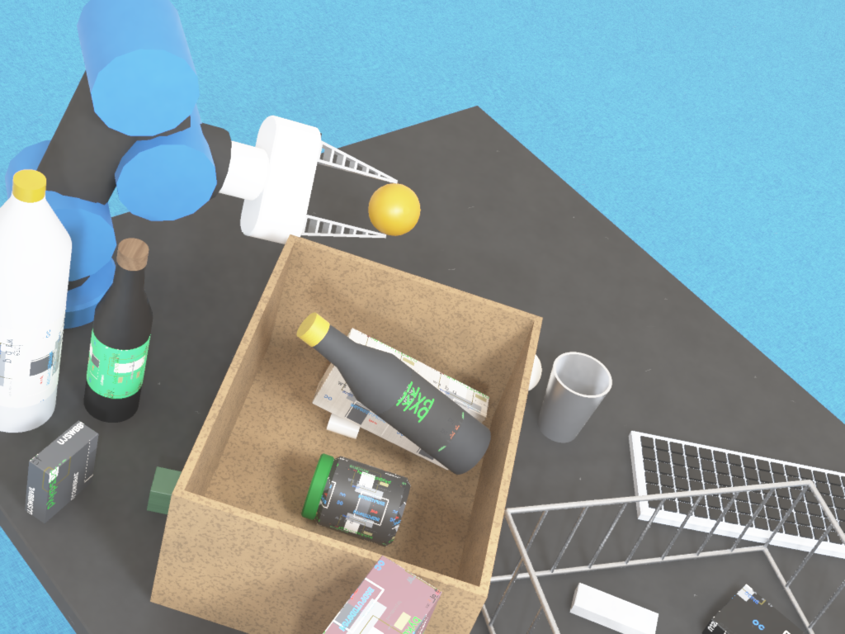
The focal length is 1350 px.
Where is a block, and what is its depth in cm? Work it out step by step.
Pixel: (612, 612)
Opposite edges: (573, 597), (655, 629)
Size in the image = √((655 − 573)² + (629 − 597)²) = 88 px
Real size ≈ 9.4 cm
Depth = focal length × real size ÷ size in the image = 1350 × 9.4 ÷ 88 = 144.2 cm
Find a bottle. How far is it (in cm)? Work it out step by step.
Pixel: (401, 397)
Opposite edges: (302, 322), (481, 458)
Size in the image = √((481 − 302)² + (458 − 322)²) = 225 px
Real size ≈ 23.6 cm
Depth = focal length × real size ÷ size in the image = 1350 × 23.6 ÷ 225 = 141.6 cm
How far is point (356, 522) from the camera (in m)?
1.402
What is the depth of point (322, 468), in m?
1.408
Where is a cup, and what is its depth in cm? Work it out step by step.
Pixel: (568, 404)
Opposite edges: (563, 442), (588, 355)
Size in the image = √((588 − 563)² + (442 − 355)²) = 91 px
Real size ≈ 10.8 cm
Depth = focal length × real size ÷ size in the image = 1350 × 10.8 ÷ 91 = 160.2 cm
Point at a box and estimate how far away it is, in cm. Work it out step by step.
Pixel: (61, 471)
Opposite edges: (26, 502), (97, 438)
Size in the image = √((97 − 26)² + (502 − 438)²) = 96 px
Real size ≈ 9.4 cm
Depth = focal length × real size ÷ size in the image = 1350 × 9.4 ÷ 96 = 132.2 cm
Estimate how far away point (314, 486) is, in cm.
140.0
